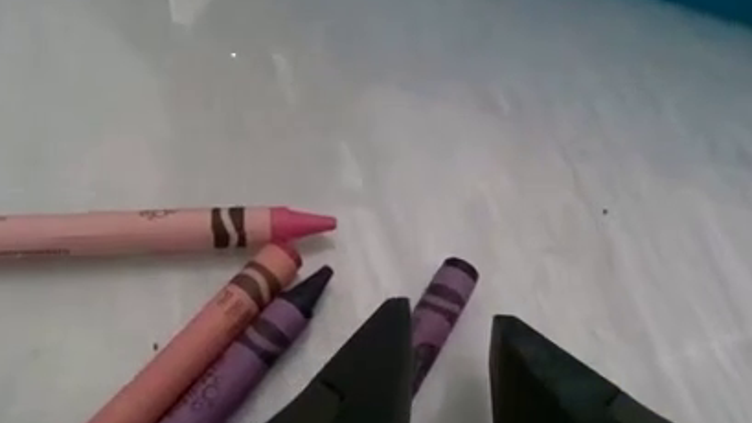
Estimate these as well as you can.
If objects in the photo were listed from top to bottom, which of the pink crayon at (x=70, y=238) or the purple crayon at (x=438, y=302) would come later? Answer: The purple crayon.
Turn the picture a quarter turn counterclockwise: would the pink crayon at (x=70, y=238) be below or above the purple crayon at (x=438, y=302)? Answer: Below.
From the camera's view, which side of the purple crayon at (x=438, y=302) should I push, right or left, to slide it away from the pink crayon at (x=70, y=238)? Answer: Left.
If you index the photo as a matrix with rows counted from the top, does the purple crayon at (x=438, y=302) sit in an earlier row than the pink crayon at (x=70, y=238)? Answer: No.
